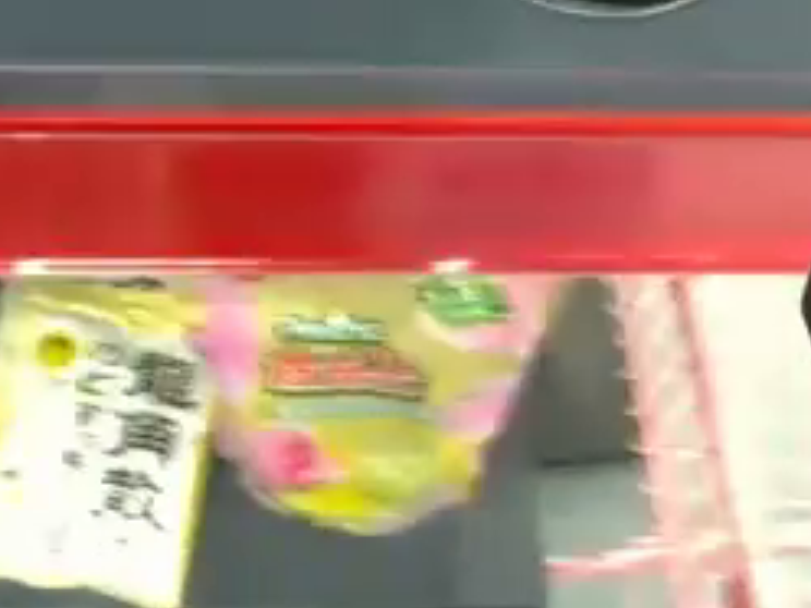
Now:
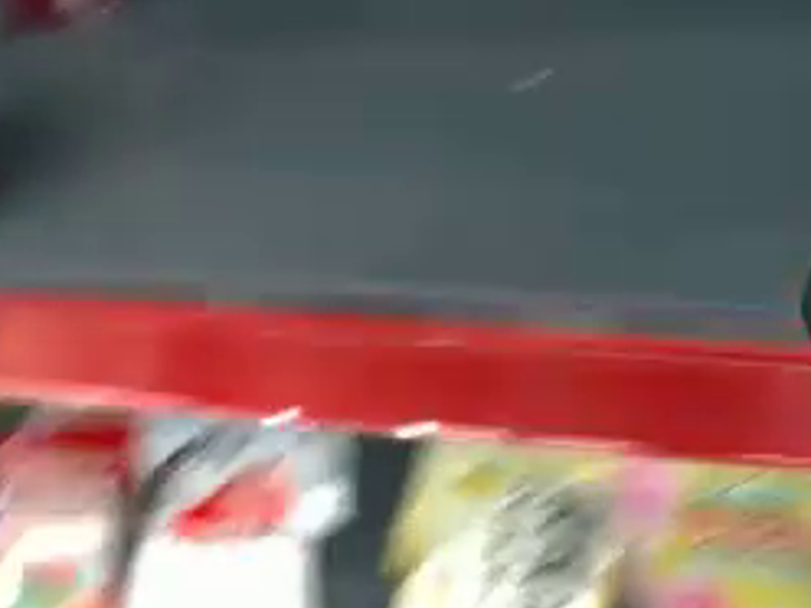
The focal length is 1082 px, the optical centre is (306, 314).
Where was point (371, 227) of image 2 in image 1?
out of view
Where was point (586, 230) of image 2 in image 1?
out of view
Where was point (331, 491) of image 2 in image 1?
out of view
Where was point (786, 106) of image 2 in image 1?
out of view
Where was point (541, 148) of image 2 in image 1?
out of view
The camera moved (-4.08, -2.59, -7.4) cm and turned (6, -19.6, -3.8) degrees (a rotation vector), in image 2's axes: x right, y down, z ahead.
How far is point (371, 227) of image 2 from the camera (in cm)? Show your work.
In image 1: out of view, so can't triangulate
Depth ≈ 34.6 cm
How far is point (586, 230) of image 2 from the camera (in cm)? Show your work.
In image 1: out of view, so can't triangulate
Depth ≈ 32.6 cm
